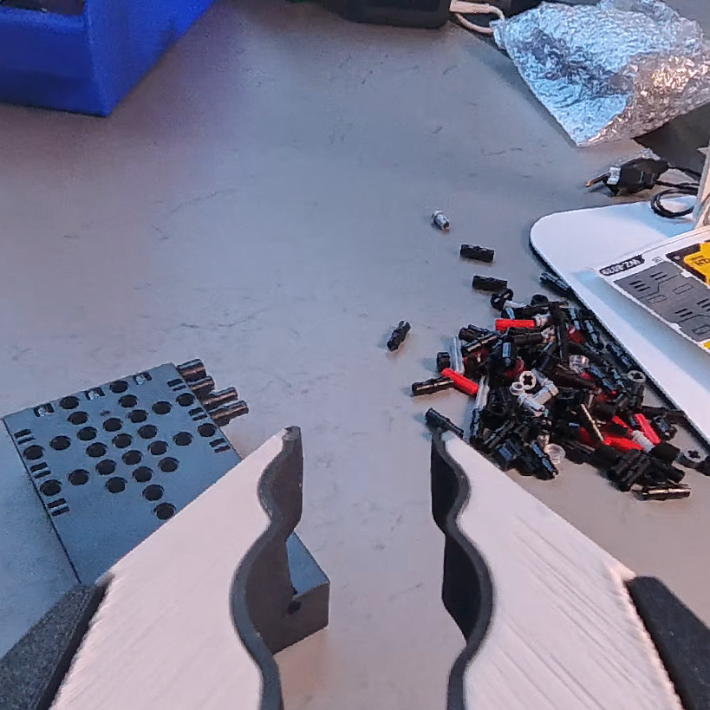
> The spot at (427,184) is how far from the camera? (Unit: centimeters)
It's 41.3 cm away.
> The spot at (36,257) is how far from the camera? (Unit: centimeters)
It's 33.4 cm away.
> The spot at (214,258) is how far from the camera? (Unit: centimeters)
It's 34.2 cm away.
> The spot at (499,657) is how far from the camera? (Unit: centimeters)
It's 7.6 cm away.
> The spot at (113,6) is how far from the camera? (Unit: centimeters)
It's 42.6 cm away.
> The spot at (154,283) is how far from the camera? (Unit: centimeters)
It's 32.3 cm away.
